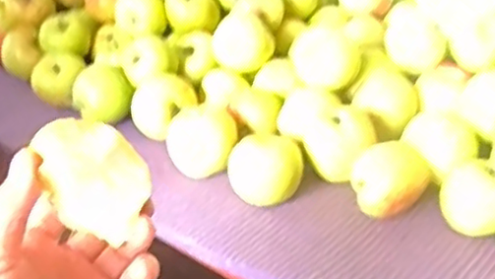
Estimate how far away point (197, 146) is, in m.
0.632
